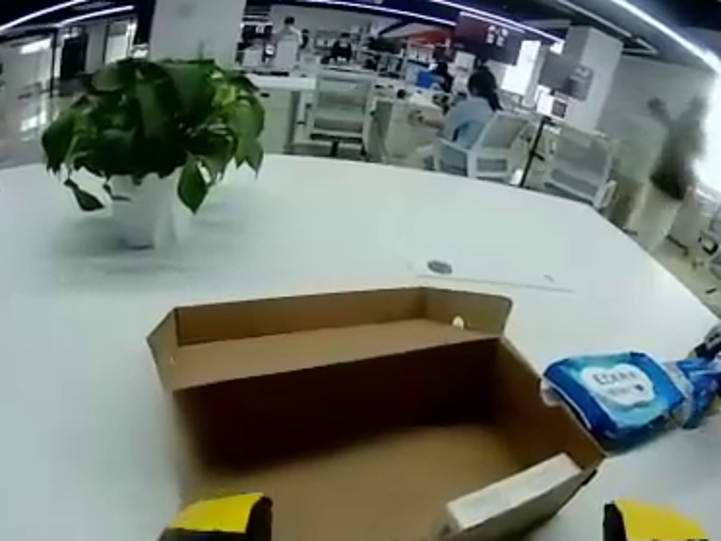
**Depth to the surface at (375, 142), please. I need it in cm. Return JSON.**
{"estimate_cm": 318.8}

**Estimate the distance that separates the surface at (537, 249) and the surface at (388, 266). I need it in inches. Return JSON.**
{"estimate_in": 14.1}

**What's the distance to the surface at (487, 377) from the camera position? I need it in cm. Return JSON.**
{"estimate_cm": 36.9}

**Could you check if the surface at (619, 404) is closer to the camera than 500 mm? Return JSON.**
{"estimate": true}

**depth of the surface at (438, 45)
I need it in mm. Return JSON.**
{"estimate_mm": 5830}

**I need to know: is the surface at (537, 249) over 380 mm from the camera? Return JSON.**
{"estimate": true}

